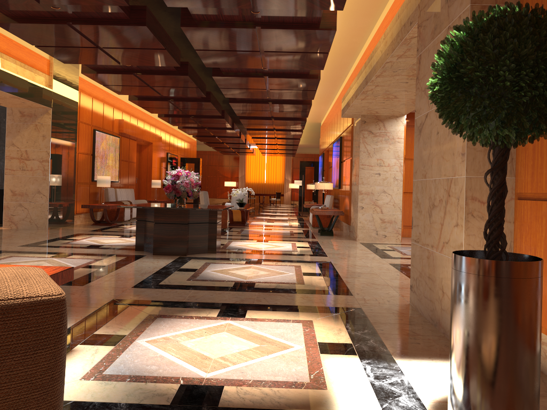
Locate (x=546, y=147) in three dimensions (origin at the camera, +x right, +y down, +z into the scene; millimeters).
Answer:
(1642, -231, 2845)

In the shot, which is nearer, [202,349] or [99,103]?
[202,349]

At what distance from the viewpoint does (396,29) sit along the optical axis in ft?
18.0

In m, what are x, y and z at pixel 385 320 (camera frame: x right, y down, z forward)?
(0.94, 1.12, 3.96)

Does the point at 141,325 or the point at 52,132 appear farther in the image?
the point at 52,132

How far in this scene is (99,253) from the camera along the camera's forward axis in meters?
7.22

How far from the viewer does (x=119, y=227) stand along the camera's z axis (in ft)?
38.4

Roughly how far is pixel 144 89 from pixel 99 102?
3.24 m

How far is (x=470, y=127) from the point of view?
2.16 m

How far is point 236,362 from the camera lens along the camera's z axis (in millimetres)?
2891

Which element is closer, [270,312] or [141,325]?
[141,325]

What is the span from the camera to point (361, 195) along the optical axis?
1021 cm

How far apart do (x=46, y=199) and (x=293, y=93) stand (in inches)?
240

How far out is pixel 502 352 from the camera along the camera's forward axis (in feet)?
6.73

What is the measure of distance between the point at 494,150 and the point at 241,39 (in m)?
5.41

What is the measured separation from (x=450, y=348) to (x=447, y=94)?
1.21 metres

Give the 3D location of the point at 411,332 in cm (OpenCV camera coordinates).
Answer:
(106, 112, 363)

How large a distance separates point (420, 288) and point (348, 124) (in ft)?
26.3

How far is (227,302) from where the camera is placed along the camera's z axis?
4.40 m

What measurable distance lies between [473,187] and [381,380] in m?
1.46

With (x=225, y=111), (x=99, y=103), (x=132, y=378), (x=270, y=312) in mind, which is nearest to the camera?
(x=132, y=378)

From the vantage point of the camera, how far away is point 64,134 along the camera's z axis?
37.1 feet

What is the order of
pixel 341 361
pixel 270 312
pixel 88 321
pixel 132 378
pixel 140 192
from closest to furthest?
pixel 132 378 → pixel 341 361 → pixel 88 321 → pixel 270 312 → pixel 140 192
